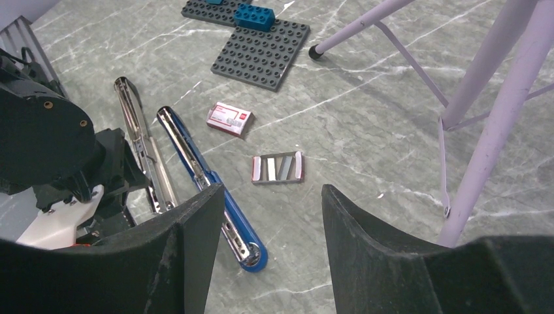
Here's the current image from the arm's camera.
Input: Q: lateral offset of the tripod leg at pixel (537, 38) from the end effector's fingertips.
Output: right: 13.6 cm
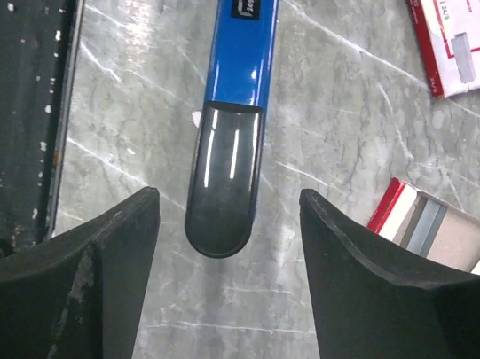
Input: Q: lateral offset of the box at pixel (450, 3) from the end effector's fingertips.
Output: right: 11.5 cm
